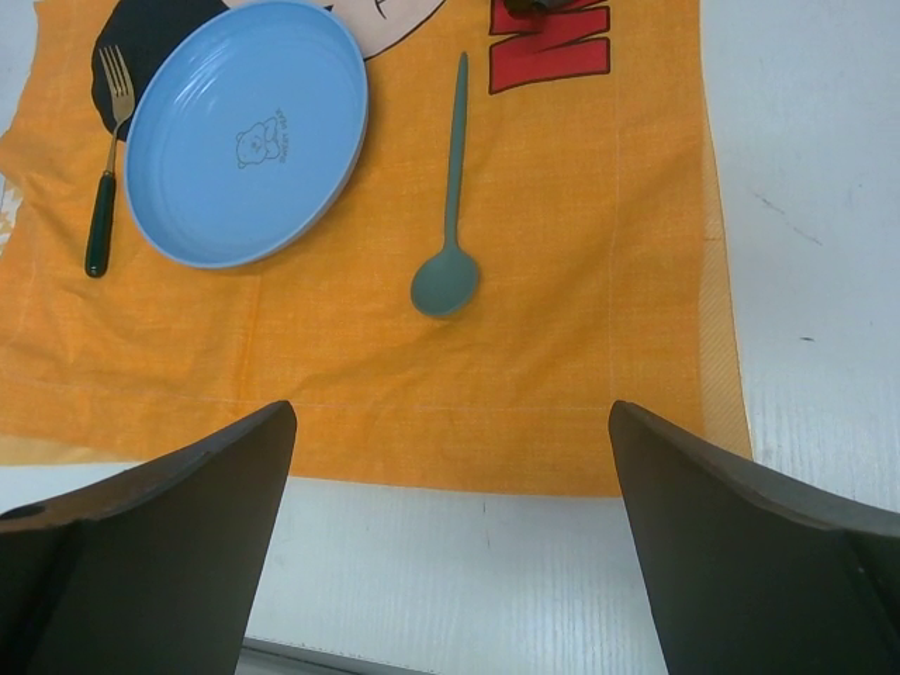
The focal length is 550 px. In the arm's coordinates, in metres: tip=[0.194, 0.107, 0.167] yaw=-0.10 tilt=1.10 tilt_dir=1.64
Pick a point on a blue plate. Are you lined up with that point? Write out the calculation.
Blue plate: pixel (248, 127)
Spot straight below the gripper: (541, 430)
Offset right in the image: about -0.207 m
Offset up in the image: about 0.220 m
Image right, in the arm's axes = (cos(yaw), sin(yaw)) = (cos(-0.10), sin(-0.10)) = (0.995, -0.100)
Image up, in the arm's axes = (-sin(yaw), cos(yaw)) = (0.100, 0.995)
Move = offset right * image right + offset up * image up = -0.207 * (0.995, -0.100) + 0.220 * (0.100, 0.995) = (-0.184, 0.240) m
Target = tip + move = (0.194, 0.107) + (-0.184, 0.240) = (0.010, 0.347) m
Length of the move = sqrt((-0.184)^2 + 0.240^2) = 0.302 m
Lined up (within 0.02 m)? 0.302 >= 0.02, so no
